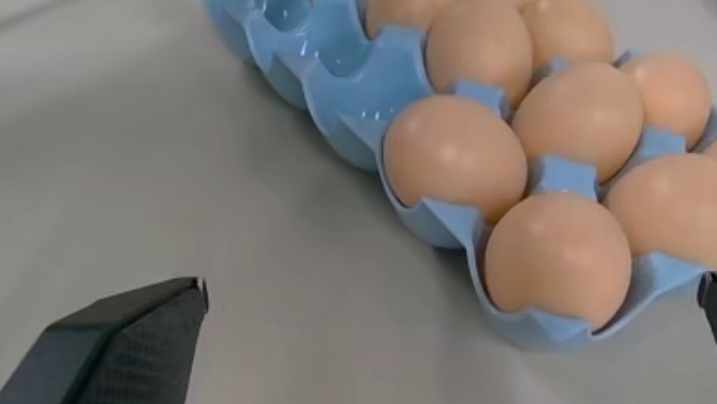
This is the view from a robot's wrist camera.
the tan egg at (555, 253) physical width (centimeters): 3.9
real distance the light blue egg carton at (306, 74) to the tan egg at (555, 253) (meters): 0.112
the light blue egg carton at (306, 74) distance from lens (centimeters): 25.0
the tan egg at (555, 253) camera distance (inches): 7.6
